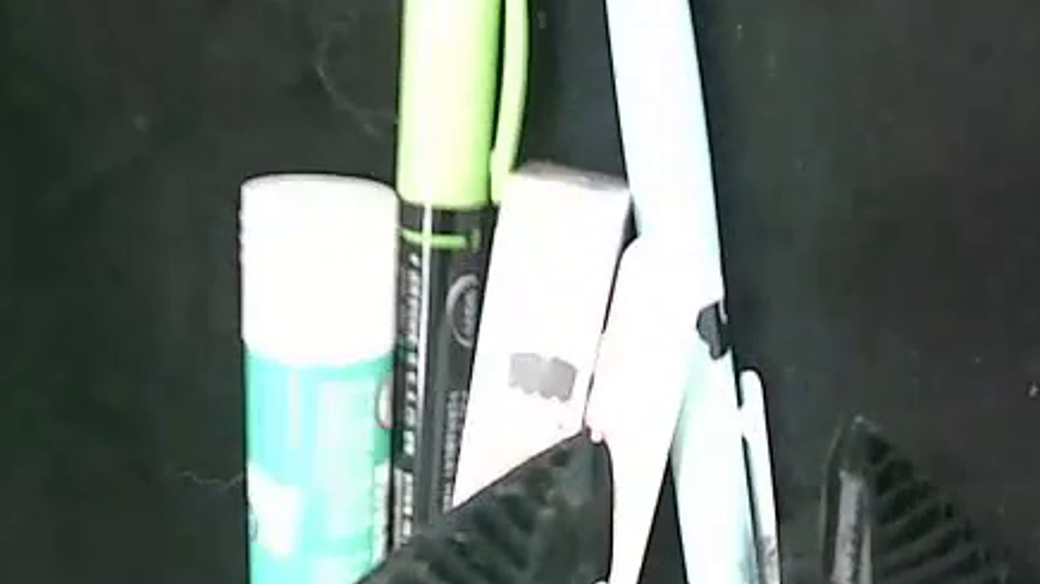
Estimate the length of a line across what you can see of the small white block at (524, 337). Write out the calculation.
Physical size ≈ 1.6 cm
Edge pixels: (479, 330), (594, 350)
Apparent size = √((594 - 479)² + (350 - 330)²) = 117 px
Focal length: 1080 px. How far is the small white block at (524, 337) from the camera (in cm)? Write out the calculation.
Depth = focal length · physical size / apparent size = 1080 · 1.6 / 117 = 14.8 cm
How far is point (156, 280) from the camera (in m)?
0.163
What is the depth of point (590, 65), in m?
0.152
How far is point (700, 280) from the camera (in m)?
0.149
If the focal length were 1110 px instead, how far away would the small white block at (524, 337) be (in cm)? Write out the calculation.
Depth = focal length · physical size / apparent size = 1110 · 1.6 / 117 = 15.2 cm
